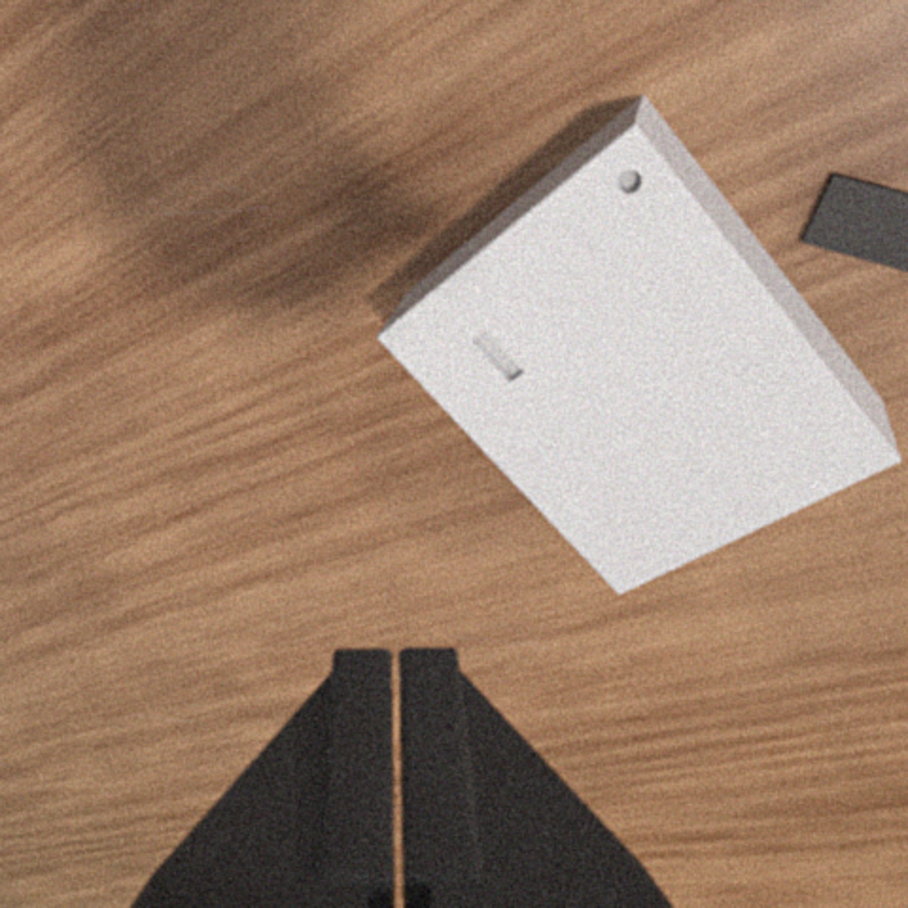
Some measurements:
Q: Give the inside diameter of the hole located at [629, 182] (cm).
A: 0.6
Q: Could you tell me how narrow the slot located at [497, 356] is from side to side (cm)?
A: 0.6
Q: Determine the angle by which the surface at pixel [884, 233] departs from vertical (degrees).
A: 90
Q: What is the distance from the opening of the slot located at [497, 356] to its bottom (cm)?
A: 0.4
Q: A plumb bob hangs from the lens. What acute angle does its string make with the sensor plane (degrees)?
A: 54
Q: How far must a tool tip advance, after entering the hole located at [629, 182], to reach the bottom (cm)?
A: 0.5
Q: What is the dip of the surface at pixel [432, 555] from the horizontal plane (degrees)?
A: 0
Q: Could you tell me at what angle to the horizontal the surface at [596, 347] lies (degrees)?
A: 0
